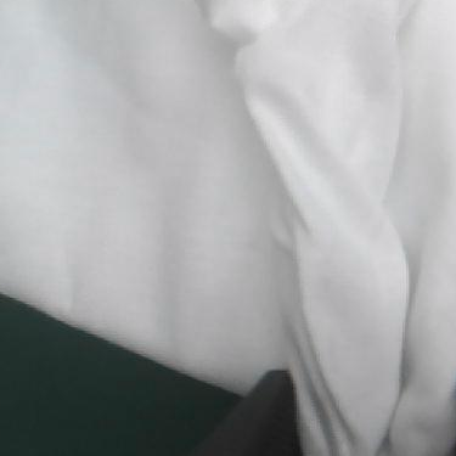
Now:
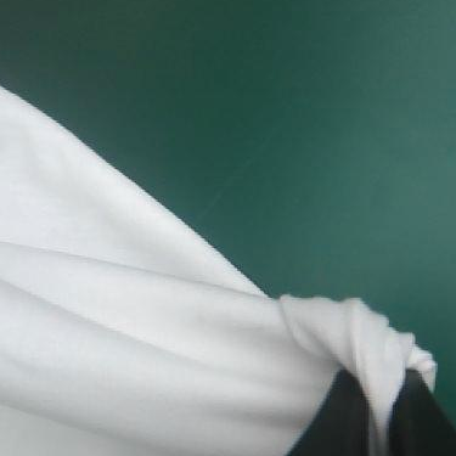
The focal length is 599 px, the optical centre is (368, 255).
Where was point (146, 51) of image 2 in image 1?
out of view
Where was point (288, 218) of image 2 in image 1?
out of view
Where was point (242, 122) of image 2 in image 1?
out of view
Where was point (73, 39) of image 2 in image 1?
out of view
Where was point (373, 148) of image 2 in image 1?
out of view
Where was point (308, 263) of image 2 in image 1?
out of view
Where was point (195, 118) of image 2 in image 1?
out of view
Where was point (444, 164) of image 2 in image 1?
out of view
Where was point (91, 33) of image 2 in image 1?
out of view
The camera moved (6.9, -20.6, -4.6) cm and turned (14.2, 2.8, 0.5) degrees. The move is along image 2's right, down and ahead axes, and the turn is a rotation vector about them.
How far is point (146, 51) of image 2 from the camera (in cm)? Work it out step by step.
Match in image 1: out of view, so can't triangulate
Estimated depth ~ 21.7 cm
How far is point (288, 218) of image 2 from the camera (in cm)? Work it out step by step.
Match in image 1: out of view, so can't triangulate
Estimated depth ~ 20.5 cm
